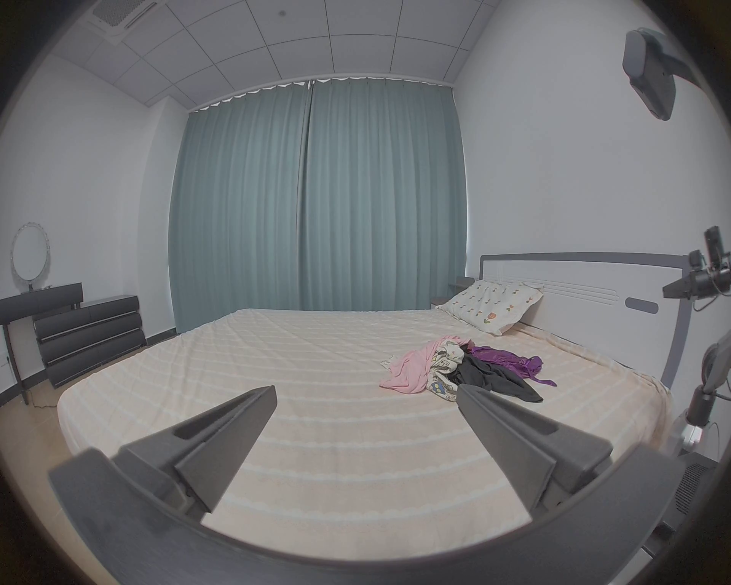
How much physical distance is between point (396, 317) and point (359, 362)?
2.254 feet

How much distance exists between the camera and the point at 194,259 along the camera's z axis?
5.796 ft

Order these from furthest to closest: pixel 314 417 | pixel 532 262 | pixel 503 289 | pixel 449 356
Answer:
pixel 503 289 → pixel 532 262 → pixel 449 356 → pixel 314 417

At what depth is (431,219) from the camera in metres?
1.791

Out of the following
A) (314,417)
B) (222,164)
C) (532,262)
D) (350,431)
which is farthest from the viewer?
(222,164)

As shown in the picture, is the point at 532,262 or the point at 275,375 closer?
the point at 275,375

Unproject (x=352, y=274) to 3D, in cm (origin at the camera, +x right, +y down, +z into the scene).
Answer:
(-11.1, -16.8, 183.4)

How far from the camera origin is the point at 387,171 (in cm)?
170.3

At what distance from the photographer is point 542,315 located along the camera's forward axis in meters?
0.866

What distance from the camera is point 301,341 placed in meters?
0.901

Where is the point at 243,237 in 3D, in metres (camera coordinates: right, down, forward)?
(-1.211, -0.547, 1.759)

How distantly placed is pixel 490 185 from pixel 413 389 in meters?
1.658

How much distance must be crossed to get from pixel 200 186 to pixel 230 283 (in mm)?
1193

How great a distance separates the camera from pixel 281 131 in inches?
63.07

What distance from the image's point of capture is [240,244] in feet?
5.802

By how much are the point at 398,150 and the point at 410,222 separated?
0.749m

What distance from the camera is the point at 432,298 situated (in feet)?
6.338

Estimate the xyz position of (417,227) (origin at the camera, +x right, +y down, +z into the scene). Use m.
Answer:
(0.497, -0.615, 1.791)

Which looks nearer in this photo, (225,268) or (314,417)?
(314,417)

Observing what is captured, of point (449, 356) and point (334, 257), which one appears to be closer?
point (449, 356)

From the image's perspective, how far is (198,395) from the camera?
16.74 inches

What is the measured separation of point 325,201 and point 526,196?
161.5cm

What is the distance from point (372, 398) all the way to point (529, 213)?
136.1 centimetres
